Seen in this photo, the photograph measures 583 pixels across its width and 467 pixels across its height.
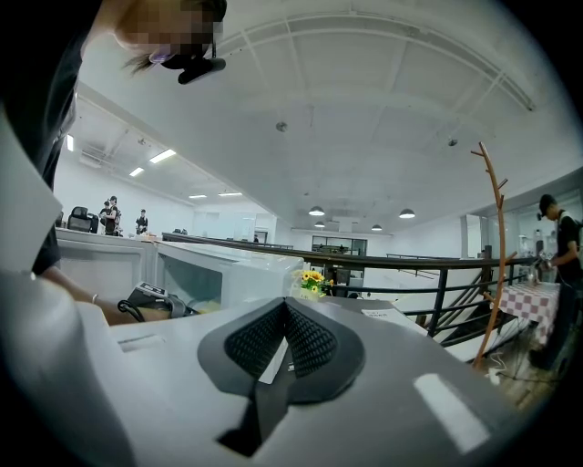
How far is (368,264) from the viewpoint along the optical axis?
856mm

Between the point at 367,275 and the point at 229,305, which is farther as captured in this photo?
the point at 367,275

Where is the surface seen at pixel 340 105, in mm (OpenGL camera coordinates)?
(967, 2291, -1928)

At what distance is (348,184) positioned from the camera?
4210mm

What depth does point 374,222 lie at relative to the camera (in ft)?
19.55

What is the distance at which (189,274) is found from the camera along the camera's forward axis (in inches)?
18.60

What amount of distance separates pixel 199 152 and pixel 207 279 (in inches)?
82.01

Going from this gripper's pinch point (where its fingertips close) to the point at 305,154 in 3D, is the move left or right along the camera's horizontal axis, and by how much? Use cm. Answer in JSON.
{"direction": "right", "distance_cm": 46.8}

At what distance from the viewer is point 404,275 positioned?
453.3 cm

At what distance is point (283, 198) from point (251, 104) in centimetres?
323.1

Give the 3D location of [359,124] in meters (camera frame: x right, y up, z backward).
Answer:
(1.477, 2.169, -2.238)

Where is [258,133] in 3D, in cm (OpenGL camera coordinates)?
(-67.1, 219.0, -273.1)

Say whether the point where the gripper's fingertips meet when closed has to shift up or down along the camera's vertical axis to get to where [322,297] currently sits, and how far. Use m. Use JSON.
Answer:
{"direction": "down", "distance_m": 0.356}

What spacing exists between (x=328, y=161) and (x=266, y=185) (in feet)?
6.01

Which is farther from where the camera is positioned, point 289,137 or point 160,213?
point 160,213

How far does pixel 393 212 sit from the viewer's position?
518.4 centimetres

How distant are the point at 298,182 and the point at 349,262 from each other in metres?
3.99

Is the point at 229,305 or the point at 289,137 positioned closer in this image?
the point at 229,305

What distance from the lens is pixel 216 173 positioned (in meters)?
2.18

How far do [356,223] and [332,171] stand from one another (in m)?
3.48

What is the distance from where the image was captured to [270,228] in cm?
542.6

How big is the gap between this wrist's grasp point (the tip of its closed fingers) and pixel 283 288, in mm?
115

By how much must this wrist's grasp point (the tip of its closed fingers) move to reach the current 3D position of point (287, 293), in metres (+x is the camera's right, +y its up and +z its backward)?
(0.006, -0.067, -0.140)

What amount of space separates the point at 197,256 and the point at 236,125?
9.543 feet

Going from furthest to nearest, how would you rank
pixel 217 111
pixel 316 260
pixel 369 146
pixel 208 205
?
pixel 208 205
pixel 369 146
pixel 217 111
pixel 316 260

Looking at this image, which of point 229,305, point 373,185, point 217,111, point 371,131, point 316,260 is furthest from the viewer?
point 373,185

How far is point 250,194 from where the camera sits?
10.500ft
